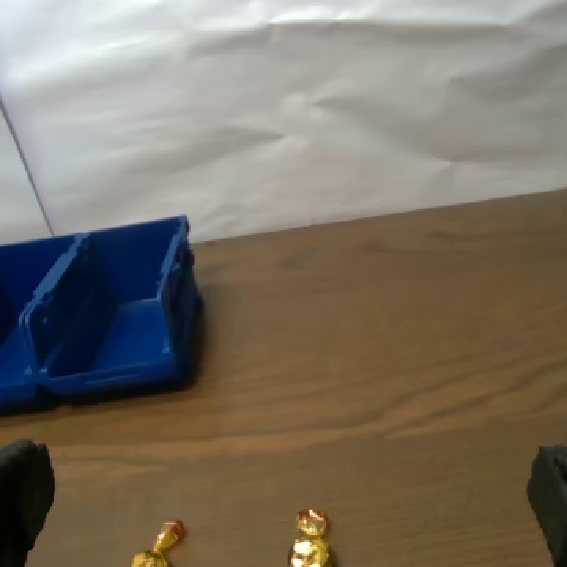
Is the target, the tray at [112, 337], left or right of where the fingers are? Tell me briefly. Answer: The tray at [112, 337]? left.
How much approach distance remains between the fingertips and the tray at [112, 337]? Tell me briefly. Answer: The tray at [112, 337] is 30.4 cm ahead.
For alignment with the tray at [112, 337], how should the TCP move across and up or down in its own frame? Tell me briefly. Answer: The gripper should go 16.9 cm left and 18.1 cm down.
